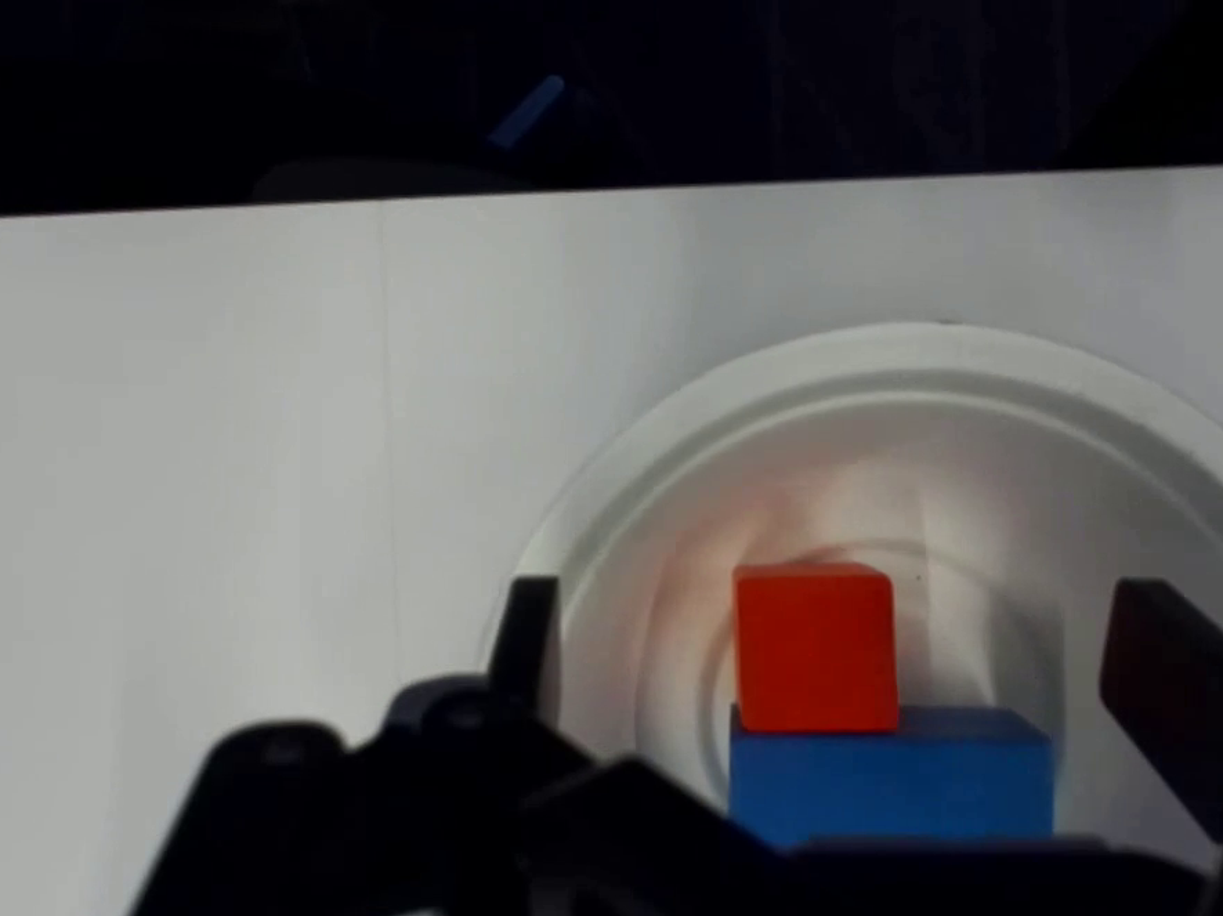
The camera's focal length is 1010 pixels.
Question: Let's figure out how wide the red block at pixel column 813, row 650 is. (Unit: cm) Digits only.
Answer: 3.0

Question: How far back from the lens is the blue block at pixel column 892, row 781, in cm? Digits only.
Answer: 19.4

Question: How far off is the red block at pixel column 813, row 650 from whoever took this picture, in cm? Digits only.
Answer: 19.7

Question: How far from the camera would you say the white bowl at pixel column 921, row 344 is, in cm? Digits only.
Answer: 19.4

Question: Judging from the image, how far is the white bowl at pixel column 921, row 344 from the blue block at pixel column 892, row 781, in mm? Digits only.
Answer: 84

